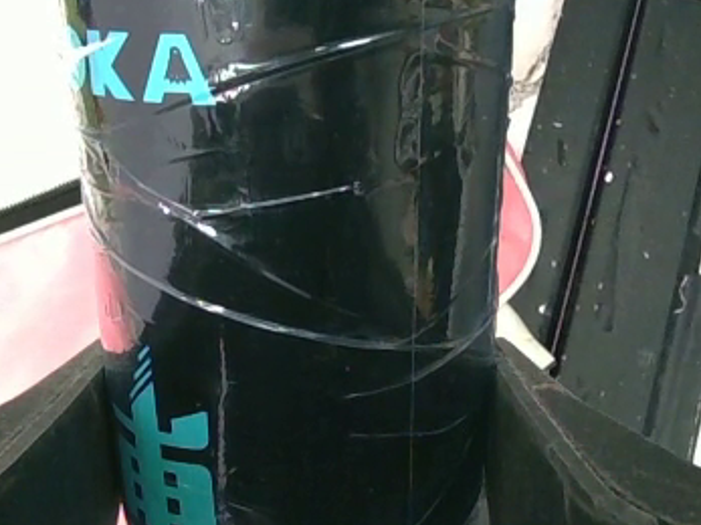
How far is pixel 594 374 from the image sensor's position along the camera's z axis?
0.324 meters

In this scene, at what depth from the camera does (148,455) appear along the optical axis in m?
0.115

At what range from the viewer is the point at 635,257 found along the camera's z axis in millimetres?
335

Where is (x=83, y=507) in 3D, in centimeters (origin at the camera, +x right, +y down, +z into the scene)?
(-3.9, 3.6, 11.4)

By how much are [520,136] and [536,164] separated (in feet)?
0.046

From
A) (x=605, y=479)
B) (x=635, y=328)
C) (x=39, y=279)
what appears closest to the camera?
(x=605, y=479)

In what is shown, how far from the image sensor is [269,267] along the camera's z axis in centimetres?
9.8

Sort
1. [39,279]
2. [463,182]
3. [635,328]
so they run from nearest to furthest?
1. [463,182]
2. [39,279]
3. [635,328]

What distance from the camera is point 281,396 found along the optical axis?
0.104 m

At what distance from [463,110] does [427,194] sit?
0.038 feet

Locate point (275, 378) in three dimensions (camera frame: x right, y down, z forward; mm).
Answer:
(-10, 15, 103)

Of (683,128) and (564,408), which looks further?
(683,128)

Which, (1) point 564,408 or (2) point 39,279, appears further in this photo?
(2) point 39,279

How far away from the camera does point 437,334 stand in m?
0.108

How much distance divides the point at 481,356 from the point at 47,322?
21.4 cm

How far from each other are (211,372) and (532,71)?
0.281 metres

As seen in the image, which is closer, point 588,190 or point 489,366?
point 489,366

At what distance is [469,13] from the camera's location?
95mm

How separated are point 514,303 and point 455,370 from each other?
0.743ft

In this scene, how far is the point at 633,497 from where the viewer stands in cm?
7.7

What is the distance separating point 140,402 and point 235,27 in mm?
56

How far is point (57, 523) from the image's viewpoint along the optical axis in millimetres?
104

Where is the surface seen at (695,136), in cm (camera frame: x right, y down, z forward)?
(15.2, -5.5, 34.7)
